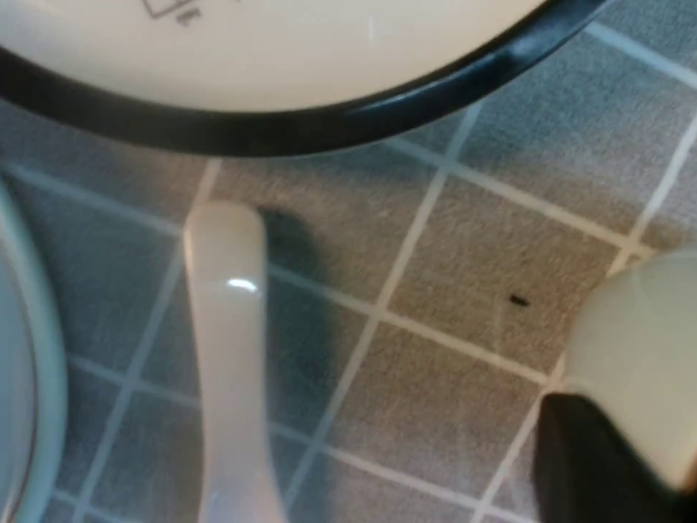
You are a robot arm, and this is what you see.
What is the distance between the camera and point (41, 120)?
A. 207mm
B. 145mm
B
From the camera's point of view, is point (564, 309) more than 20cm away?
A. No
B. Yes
A
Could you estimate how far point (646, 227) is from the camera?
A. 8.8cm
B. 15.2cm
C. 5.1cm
B
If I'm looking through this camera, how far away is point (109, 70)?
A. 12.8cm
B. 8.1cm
A
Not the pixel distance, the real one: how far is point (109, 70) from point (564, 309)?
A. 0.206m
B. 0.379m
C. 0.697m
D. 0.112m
D
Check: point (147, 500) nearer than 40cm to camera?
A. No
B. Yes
B
